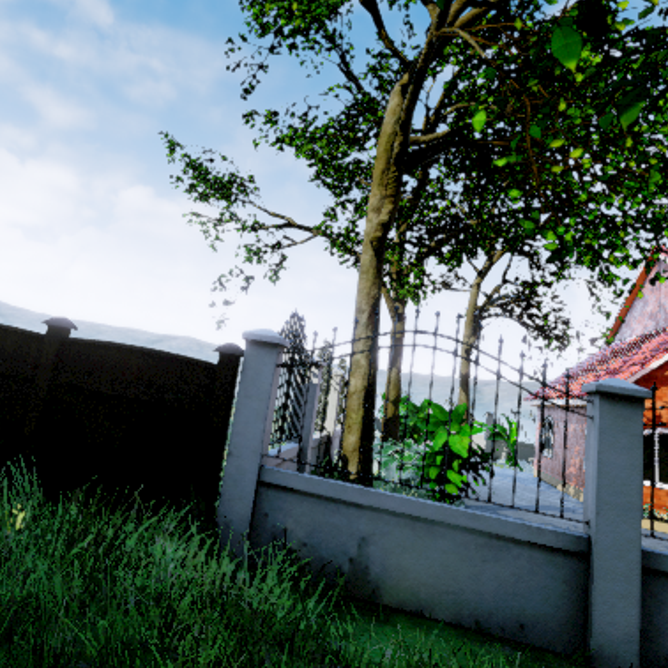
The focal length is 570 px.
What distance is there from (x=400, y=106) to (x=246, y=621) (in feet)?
33.6

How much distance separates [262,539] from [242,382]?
4.98 ft

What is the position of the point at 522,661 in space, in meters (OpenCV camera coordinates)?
(1.40, 2.50, 5.12)

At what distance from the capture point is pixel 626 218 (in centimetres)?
1056

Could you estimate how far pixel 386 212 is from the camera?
11.4m

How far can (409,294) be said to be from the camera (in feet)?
57.6

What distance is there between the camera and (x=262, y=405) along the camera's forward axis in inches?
234

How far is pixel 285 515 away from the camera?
19.3 ft

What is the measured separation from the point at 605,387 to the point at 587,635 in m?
2.04

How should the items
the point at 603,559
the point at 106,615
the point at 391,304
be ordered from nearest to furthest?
the point at 106,615 < the point at 603,559 < the point at 391,304

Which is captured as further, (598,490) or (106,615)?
(598,490)

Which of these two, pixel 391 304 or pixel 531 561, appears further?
pixel 391 304

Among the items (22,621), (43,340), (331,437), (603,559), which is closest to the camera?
(22,621)

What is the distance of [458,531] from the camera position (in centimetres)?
570

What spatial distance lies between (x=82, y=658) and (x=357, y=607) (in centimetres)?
262

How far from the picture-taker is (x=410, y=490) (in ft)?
45.8

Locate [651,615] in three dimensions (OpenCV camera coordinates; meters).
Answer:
(2.53, 2.24, 5.50)

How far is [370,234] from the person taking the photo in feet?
38.6

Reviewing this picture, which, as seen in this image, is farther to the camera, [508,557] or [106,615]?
[508,557]

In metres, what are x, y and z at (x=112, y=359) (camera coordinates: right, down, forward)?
(-2.55, 0.28, 6.24)

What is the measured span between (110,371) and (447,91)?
5.20 meters

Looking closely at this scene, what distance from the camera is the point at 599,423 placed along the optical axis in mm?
5566

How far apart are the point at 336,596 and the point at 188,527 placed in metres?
1.58
